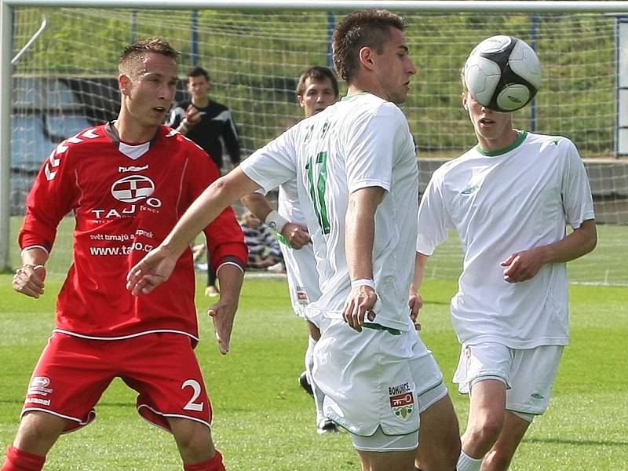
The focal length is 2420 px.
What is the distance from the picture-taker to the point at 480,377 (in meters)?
10.00

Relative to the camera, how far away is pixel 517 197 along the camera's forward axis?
410 inches

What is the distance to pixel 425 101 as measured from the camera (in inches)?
1545

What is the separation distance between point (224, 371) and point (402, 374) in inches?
376

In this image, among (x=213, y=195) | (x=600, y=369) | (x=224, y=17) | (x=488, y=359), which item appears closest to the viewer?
(x=213, y=195)

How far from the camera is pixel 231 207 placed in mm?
9320

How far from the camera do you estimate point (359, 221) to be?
298 inches

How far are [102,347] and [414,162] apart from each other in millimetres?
1643

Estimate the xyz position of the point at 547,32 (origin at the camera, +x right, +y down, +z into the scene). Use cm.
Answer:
(397, -345, 4122)

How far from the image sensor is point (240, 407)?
50.2ft

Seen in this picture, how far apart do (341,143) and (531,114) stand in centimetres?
2877

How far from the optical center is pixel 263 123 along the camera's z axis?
37.4m

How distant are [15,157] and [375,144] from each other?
92.8 feet

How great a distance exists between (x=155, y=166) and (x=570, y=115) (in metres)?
27.7

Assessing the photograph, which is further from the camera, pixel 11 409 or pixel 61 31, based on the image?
pixel 61 31

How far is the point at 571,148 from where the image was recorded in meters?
10.5

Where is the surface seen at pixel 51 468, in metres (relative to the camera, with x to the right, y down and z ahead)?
(-1.27, 1.13, 11.73)

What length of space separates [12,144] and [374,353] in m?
28.9

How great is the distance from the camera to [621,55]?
28.9 m

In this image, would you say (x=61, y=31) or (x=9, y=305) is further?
(x=61, y=31)

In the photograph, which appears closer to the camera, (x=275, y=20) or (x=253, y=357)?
(x=253, y=357)

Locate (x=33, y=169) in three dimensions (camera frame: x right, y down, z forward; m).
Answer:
(-4.28, -1.00, 36.94)

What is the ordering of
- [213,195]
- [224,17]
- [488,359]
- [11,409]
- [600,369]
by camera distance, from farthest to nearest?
[224,17] > [600,369] > [11,409] > [488,359] > [213,195]
